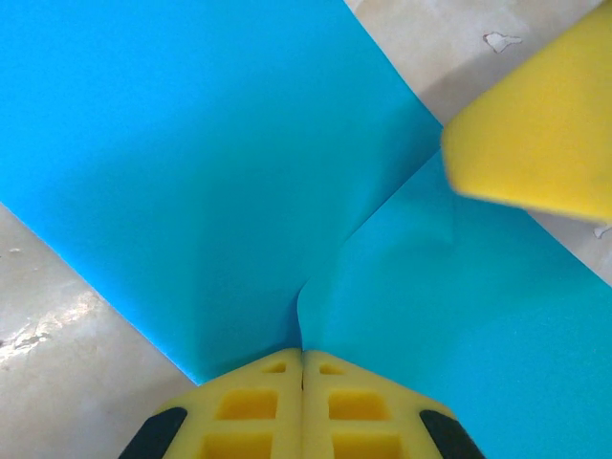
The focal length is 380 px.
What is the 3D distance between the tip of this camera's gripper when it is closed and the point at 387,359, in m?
0.03

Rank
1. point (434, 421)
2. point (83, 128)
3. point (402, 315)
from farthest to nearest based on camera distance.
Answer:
point (402, 315)
point (83, 128)
point (434, 421)

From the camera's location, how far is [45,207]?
0.260 feet

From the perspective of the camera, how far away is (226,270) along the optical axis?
0.296 ft

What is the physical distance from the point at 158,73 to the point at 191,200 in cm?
3.1

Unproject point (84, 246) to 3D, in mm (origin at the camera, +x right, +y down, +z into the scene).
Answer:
(-47, 3, 81)

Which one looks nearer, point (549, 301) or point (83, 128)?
point (83, 128)

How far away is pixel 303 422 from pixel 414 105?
9.2cm

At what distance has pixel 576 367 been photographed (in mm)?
123

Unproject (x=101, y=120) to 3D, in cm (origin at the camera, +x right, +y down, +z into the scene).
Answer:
(-4.4, -2.5, 8.4)

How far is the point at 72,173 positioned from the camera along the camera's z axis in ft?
0.27

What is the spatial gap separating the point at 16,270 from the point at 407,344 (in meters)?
0.10

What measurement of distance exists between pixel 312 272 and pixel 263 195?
0.076 ft

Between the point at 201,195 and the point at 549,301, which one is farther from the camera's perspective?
the point at 549,301

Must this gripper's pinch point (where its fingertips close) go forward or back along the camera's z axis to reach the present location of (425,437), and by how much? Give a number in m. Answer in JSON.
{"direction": "back", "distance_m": 0.037}

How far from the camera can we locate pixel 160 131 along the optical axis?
8.8cm

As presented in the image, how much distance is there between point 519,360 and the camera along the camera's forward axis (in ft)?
0.38

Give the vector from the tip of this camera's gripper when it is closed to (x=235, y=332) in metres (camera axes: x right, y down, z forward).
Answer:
(-0.016, -0.010, -0.003)

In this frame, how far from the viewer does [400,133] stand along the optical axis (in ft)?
0.36

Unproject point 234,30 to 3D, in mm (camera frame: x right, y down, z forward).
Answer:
(-17, -52, 95)

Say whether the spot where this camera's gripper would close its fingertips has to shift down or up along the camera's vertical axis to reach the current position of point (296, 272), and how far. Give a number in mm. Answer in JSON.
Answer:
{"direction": "up", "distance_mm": 24}

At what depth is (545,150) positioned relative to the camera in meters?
0.06

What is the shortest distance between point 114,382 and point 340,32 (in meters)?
0.11

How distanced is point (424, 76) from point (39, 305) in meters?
0.12

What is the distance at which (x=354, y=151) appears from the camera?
10.3 centimetres

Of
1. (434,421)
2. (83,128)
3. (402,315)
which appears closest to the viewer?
(434,421)
